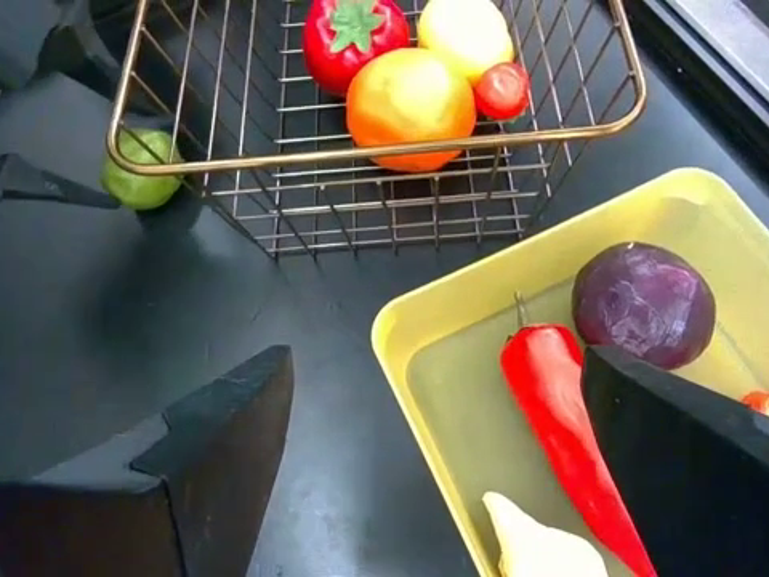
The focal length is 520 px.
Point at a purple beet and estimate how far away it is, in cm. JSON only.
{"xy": [641, 305], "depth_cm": 24.0}
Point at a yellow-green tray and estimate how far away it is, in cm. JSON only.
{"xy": [428, 327], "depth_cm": 27.4}
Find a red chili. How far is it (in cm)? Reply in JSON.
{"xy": [556, 419], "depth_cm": 24.7}
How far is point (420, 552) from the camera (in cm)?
25.4
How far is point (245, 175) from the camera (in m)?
0.354
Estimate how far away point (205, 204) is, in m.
0.347
